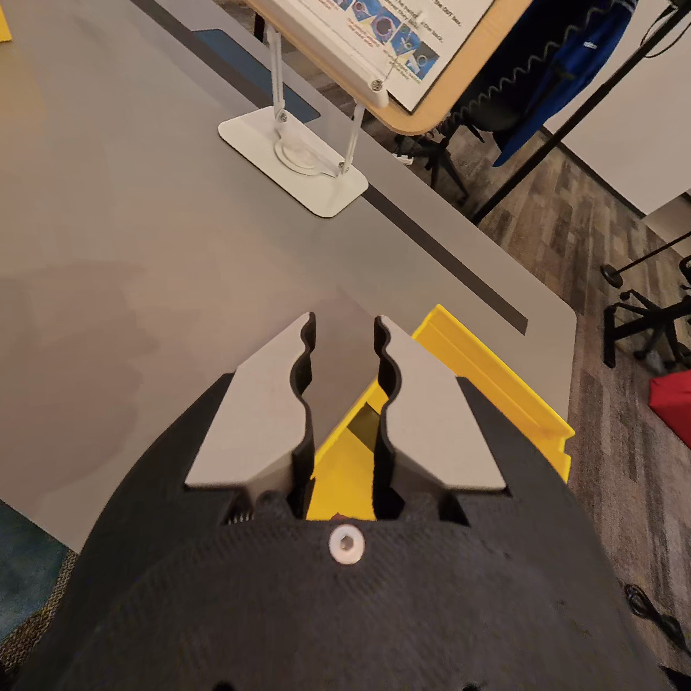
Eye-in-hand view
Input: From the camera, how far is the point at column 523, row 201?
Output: 250.0 cm
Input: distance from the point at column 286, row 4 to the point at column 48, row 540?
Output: 59.5 cm
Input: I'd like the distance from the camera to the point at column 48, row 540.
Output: 26.7 cm
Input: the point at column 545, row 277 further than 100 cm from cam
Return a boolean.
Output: true
